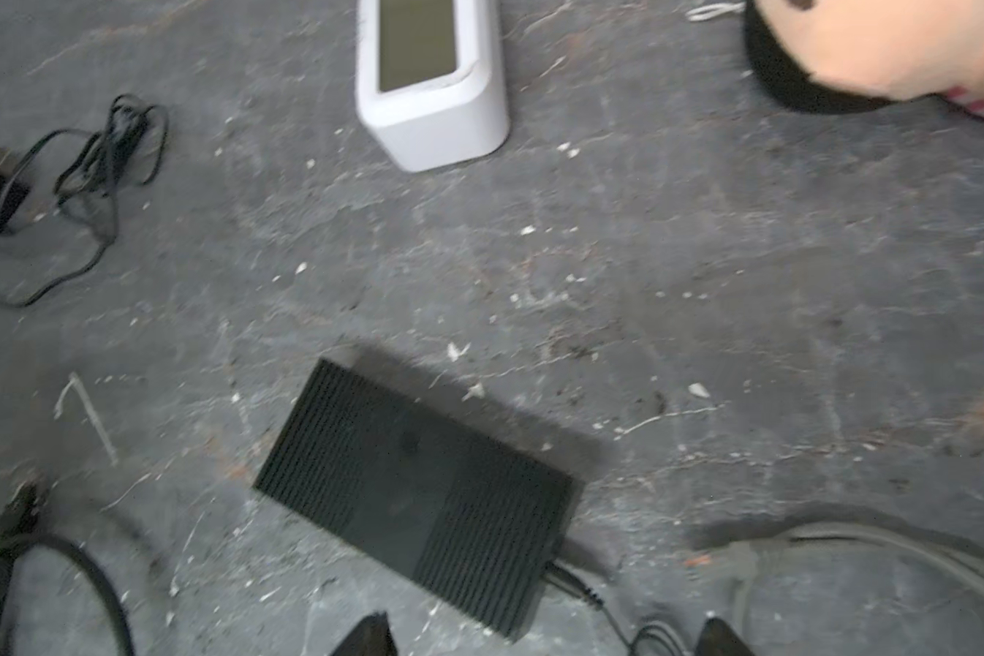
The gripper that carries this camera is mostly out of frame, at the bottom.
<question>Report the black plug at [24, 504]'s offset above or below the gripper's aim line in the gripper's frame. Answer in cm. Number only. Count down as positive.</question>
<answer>10.1</answer>
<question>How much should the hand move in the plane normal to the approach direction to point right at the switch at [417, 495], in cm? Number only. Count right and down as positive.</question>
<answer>(-5.4, 6.0)</answer>
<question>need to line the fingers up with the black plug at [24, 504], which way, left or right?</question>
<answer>left</answer>
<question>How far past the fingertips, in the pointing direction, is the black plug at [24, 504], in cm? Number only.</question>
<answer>14.9</answer>
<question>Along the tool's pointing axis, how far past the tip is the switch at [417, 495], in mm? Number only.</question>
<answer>107</answer>
